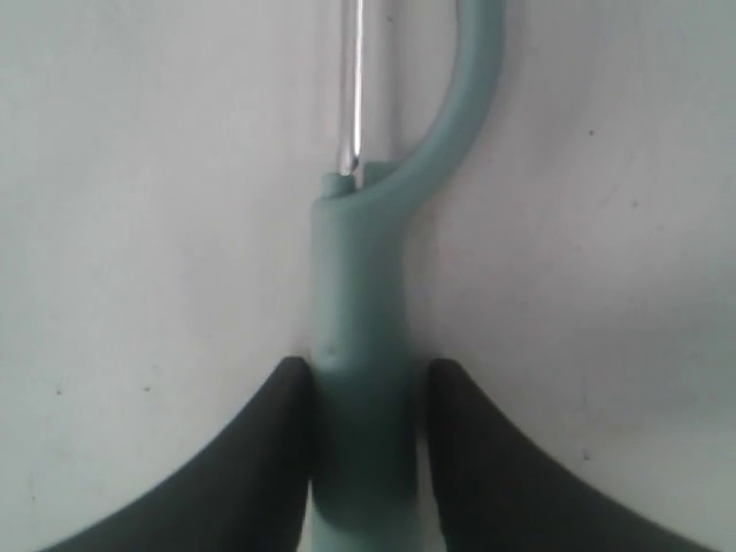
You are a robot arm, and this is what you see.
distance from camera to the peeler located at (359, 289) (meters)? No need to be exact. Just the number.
0.10
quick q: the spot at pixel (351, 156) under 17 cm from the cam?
yes
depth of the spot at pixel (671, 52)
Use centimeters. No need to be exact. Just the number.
10
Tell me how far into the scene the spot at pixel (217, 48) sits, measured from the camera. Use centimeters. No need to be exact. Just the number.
10
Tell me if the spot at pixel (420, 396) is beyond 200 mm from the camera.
no
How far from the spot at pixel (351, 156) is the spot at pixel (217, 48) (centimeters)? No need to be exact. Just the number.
3
